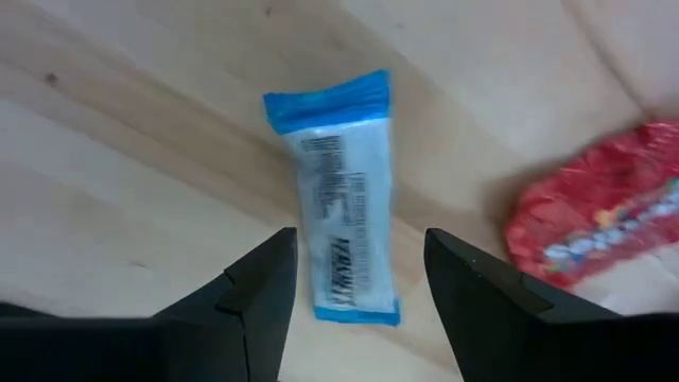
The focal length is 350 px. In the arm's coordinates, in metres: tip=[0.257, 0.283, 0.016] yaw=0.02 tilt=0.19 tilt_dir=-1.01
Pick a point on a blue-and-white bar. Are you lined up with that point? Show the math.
Blue-and-white bar: at (345, 196)
Spot straight below the gripper: (371, 247)
Offset right in the picture: about -0.009 m
Offset up in the picture: about 0.018 m
Picture right, in the arm's axes = (cos(yaw), sin(yaw)) = (cos(0.02), sin(0.02)) = (1.000, 0.020)
Picture up, in the arm's axes = (-sin(yaw), cos(yaw)) = (-0.020, 1.000)
Move = offset right * picture right + offset up * picture up = -0.009 * (1.000, 0.020) + 0.018 * (-0.020, 1.000) = (-0.009, 0.018) m
New position = tip + move = (0.257, 0.283) + (-0.009, 0.018) = (0.248, 0.301) m
Distance to move = sqrt((-0.009)^2 + 0.018^2) = 0.02012 m
Lined up (within 0.02 m)? 0.02012 >= 0.02, so no
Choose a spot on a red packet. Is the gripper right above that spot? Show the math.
Red packet: at (599, 222)
Spot straight below the gripper: (371, 247)
Offset right in the picture: about 0.090 m
Offset up in the picture: about -0.004 m
Picture right, in the arm's axes = (cos(yaw), sin(yaw)) = (cos(0.02), sin(0.02)) = (1.000, 0.020)
Picture up, in the arm's axes = (-sin(yaw), cos(yaw)) = (-0.020, 1.000)
Move = offset right * picture right + offset up * picture up = 0.090 * (1.000, 0.020) + (-0.004) * (-0.020, 1.000) = (0.090, -0.002) m
New position = tip + move = (0.257, 0.283) + (0.090, -0.002) = (0.347, 0.281) m
Distance to move = sqrt(0.090^2 + (-0.002)^2) = 0.090 m
Lined up (within 0.02 m)? 0.090 >= 0.02, so no
